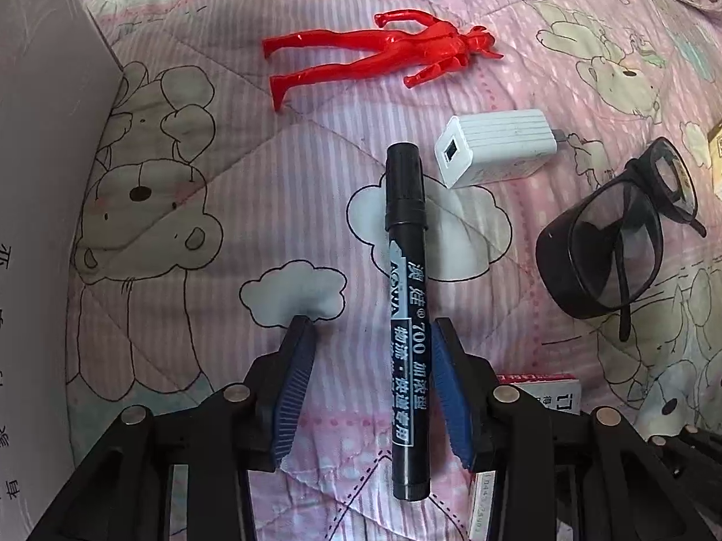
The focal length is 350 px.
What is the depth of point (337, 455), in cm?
11.1
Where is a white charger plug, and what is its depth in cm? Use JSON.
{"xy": [485, 147], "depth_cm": 12.3}
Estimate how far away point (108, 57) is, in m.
0.121
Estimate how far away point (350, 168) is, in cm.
14.2
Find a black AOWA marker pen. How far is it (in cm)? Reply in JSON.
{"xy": [405, 212], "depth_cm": 12.7}
